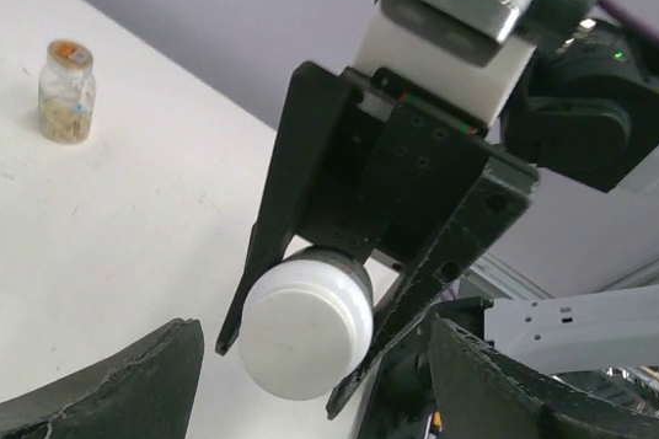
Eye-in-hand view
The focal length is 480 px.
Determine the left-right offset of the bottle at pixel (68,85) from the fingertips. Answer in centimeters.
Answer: left: 23.5 cm
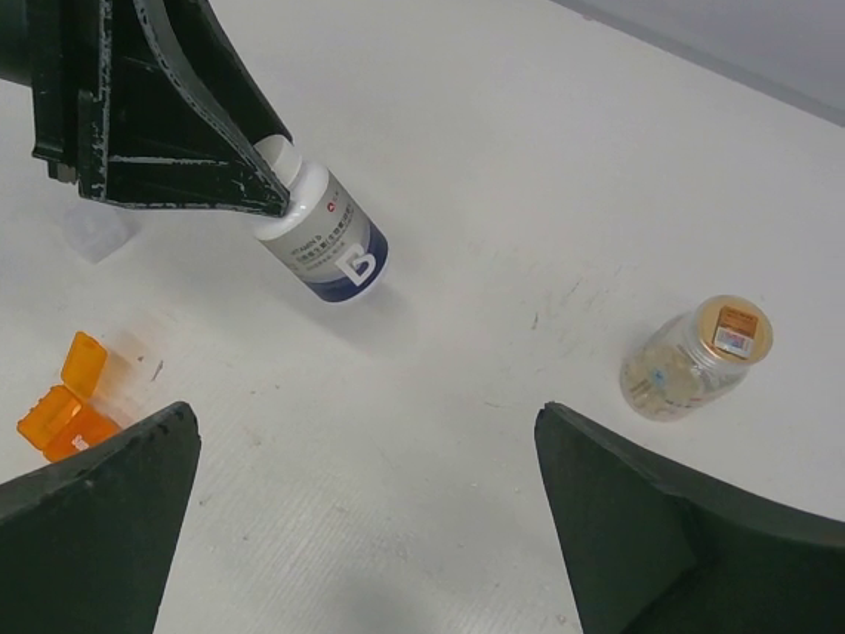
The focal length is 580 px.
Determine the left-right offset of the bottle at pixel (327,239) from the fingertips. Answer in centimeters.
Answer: left: 2.2 cm
